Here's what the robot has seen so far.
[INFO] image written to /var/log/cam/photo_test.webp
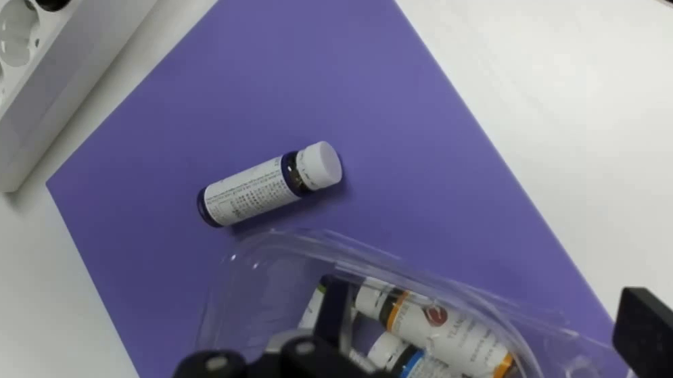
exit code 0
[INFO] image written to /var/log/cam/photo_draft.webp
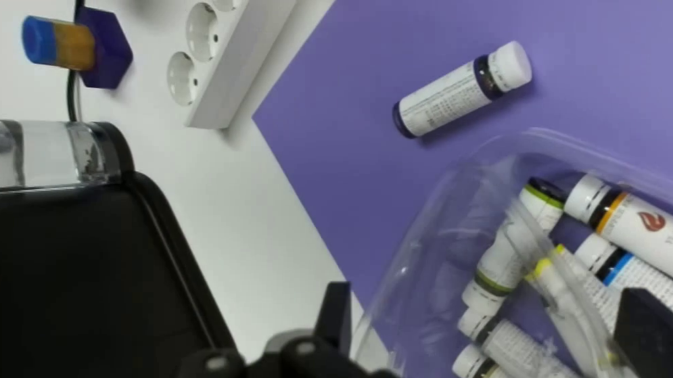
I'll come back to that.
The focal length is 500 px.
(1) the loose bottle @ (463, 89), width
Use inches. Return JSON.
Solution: {"result_in": 1.0}
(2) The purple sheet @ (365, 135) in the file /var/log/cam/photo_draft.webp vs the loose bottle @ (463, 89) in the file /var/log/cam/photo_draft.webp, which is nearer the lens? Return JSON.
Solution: {"result": "loose bottle"}
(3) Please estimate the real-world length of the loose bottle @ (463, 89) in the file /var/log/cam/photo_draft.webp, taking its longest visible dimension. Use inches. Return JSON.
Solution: {"result_in": 3.2}
